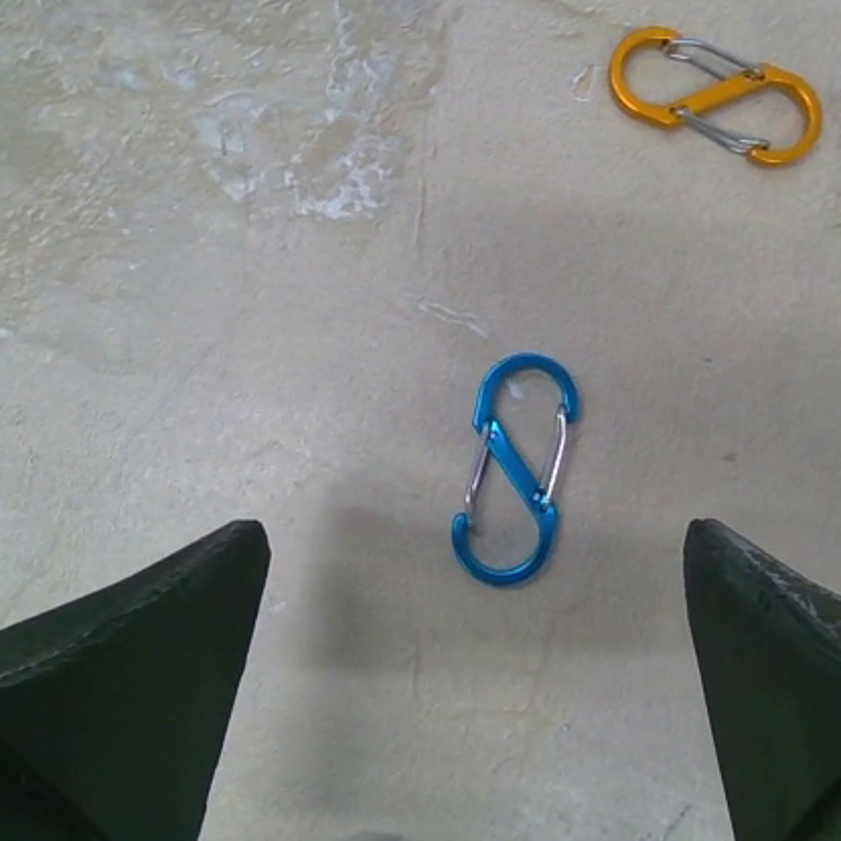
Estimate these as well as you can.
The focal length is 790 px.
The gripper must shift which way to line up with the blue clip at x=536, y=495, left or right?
right
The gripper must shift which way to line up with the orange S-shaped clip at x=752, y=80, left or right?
right
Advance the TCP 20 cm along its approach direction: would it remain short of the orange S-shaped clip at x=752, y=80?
no
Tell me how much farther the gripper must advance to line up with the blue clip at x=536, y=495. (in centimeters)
about 2.2 cm
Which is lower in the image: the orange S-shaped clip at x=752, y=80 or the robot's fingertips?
the robot's fingertips
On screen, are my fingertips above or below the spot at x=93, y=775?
above
